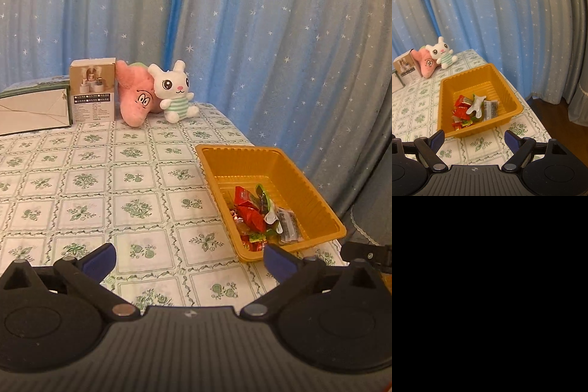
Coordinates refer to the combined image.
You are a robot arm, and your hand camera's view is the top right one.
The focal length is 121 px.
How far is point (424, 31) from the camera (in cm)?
69.1
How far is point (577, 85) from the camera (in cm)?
85.3
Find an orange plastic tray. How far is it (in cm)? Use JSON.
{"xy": [507, 86], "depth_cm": 33.2}
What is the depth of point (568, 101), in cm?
104.6
